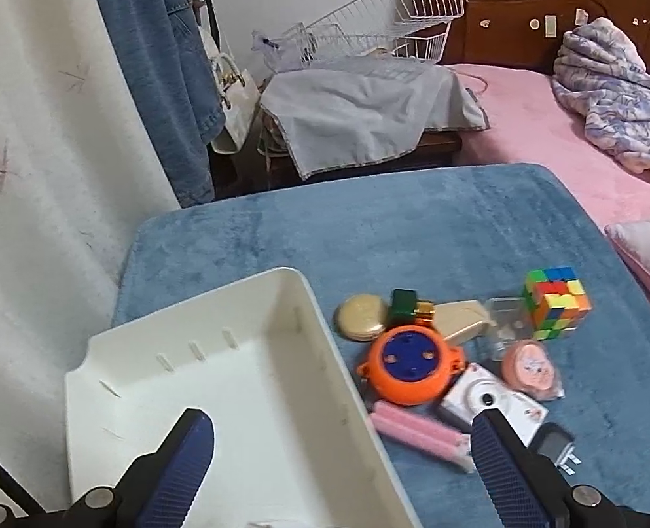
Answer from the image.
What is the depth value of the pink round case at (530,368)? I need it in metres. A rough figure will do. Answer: 0.32 m
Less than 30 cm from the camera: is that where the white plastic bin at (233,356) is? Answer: No
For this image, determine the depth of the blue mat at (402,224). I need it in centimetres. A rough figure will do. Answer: 51 cm
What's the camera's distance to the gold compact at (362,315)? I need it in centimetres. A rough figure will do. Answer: 40 cm
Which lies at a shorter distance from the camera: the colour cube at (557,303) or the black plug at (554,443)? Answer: The black plug
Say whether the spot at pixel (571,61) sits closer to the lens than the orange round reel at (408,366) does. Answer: No
